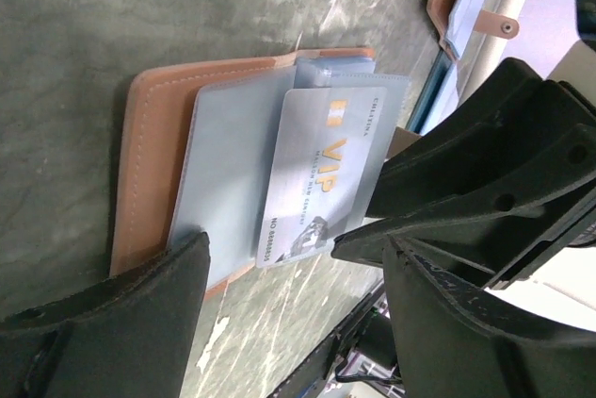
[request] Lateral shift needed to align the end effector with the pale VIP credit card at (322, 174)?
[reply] right: 1.1 cm
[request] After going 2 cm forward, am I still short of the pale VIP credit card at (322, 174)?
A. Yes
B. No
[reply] A. Yes
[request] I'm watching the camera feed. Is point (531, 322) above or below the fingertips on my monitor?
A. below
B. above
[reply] A. below
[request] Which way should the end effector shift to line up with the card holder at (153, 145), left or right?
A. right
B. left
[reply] B. left
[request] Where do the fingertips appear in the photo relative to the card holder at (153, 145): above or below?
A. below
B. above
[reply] A. below
